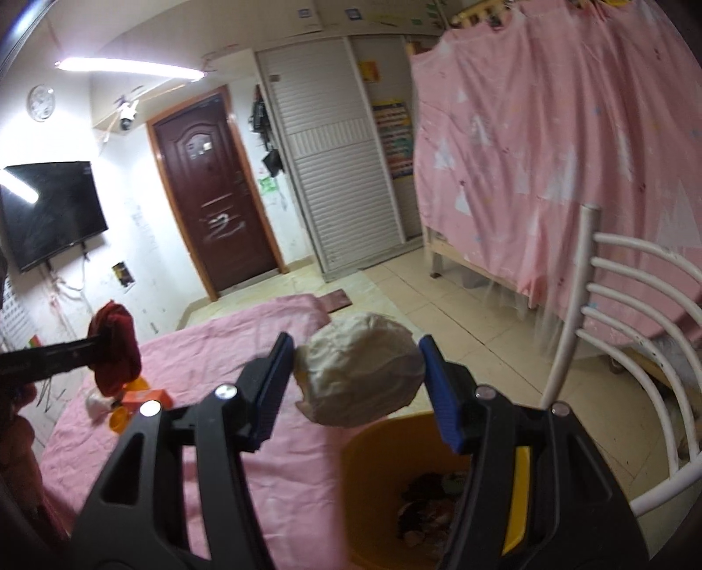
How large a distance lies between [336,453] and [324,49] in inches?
94.08

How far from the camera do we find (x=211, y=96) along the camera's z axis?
1903 millimetres

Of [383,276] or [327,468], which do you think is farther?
[383,276]

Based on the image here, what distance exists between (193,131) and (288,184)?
1.355 metres

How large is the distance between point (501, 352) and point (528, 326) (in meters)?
0.232

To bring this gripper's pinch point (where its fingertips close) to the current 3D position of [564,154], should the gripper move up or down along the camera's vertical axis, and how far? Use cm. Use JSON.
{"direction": "up", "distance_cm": 47.4}

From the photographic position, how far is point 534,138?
79.0 centimetres

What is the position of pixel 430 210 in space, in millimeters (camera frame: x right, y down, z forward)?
(463, -406, 1591)

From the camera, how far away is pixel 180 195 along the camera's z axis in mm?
2186

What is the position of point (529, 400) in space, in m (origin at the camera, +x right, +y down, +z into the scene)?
(0.683, 0.486, 0.816)

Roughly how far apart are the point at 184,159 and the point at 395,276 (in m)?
2.311

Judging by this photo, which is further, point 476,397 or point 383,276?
point 383,276

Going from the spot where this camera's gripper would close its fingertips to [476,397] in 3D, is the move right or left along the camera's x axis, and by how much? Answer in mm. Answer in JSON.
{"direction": "right", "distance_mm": 37}

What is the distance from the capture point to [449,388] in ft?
0.258

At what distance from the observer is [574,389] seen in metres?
0.745

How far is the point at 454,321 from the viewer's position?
138.9cm

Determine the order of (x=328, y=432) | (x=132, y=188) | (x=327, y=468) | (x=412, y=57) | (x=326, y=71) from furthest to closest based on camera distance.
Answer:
(x=132, y=188), (x=326, y=71), (x=412, y=57), (x=328, y=432), (x=327, y=468)

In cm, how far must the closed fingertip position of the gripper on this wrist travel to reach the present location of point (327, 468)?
12.1

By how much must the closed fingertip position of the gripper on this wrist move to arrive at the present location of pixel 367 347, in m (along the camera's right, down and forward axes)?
(0.003, -0.010, -0.031)

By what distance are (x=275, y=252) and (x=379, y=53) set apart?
2145 millimetres

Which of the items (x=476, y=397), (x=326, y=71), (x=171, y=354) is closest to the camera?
(x=476, y=397)

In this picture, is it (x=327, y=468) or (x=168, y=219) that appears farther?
(x=168, y=219)

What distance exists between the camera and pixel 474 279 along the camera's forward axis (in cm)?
155.2

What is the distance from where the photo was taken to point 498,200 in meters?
1.098

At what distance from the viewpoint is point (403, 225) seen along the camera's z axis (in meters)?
2.314

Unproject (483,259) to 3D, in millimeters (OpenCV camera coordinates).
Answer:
(642, -84, 1253)

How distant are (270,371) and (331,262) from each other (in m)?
2.135
